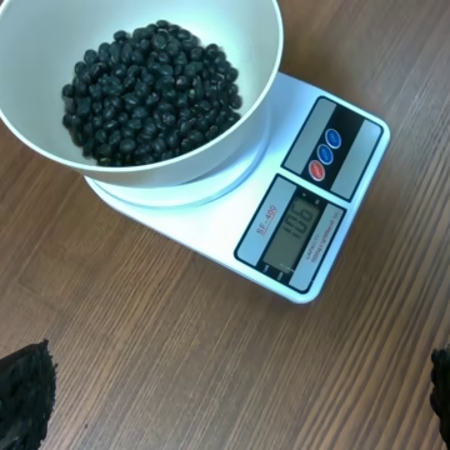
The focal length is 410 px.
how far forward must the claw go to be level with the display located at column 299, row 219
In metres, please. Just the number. 0.184
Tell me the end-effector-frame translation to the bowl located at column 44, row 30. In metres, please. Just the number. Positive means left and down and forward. 0.133, -0.071, 0.216
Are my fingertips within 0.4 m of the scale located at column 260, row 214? Yes.
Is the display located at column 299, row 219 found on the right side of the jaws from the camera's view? Yes.
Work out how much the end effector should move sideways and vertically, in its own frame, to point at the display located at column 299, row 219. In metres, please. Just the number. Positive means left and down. -0.033, 0.048
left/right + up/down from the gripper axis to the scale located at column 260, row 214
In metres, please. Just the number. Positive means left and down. -0.006, 0.043
